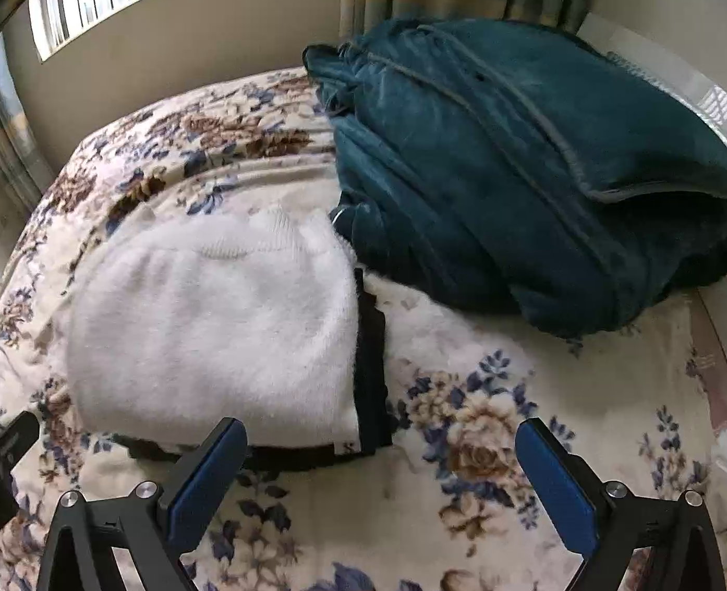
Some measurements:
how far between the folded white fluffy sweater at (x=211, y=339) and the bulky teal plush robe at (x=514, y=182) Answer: 13.8in
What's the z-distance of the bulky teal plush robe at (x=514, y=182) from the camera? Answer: Around 12.7in.
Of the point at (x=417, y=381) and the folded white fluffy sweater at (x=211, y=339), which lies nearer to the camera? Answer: The folded white fluffy sweater at (x=211, y=339) is closer to the camera.
